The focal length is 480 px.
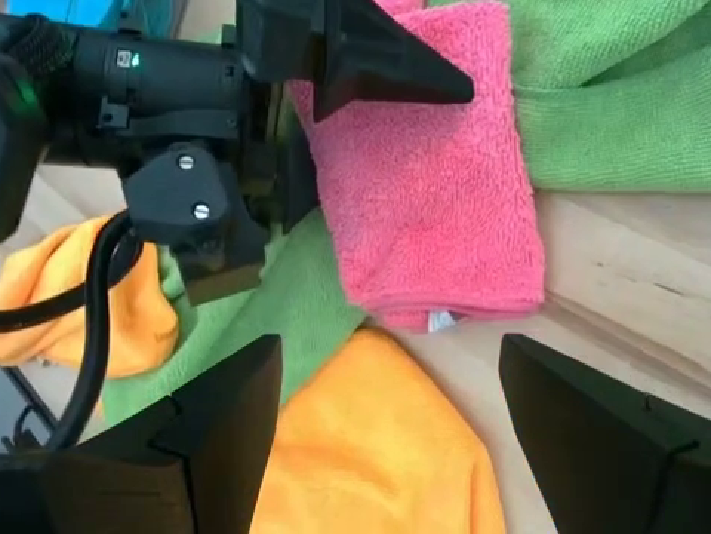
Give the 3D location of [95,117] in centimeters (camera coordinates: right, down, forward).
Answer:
(-9.6, -5.5, 17.6)

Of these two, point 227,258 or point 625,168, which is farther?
point 625,168

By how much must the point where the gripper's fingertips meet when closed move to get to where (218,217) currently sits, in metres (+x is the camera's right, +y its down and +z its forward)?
(-0.056, -0.036, 0.054)

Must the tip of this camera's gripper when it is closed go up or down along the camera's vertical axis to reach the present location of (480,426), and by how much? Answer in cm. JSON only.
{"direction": "down", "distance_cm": 6.6}

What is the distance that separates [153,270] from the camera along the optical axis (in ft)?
1.184

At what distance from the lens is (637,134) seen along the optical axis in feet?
0.699

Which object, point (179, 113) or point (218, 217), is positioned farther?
point (179, 113)

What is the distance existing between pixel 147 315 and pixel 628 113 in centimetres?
32.6

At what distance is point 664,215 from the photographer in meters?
0.215

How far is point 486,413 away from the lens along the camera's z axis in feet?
0.833

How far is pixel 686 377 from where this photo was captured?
0.693 ft

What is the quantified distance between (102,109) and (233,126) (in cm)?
4.8

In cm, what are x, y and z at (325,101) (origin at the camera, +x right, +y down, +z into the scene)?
(-1.2, -6.4, 18.6)

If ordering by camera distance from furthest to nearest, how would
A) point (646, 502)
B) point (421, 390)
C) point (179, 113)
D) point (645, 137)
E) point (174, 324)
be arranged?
point (174, 324) > point (421, 390) > point (645, 137) > point (179, 113) > point (646, 502)

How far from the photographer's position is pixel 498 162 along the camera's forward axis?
22.6cm

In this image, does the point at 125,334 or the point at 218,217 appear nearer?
the point at 218,217

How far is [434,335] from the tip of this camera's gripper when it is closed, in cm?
16.5

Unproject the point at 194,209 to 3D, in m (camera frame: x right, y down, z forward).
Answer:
(-0.054, -0.019, 0.162)

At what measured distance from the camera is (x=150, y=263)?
0.366m

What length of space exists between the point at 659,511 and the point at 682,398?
0.187 meters

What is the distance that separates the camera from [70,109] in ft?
0.559

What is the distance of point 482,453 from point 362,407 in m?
0.073

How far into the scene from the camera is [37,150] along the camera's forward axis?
0.465 feet

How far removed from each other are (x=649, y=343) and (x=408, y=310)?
0.367ft

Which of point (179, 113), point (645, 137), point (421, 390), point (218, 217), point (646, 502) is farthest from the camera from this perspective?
point (421, 390)

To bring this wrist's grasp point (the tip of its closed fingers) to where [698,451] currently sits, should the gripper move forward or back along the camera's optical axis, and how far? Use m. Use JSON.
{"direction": "back", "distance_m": 0.051}

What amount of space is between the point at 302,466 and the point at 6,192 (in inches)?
8.85
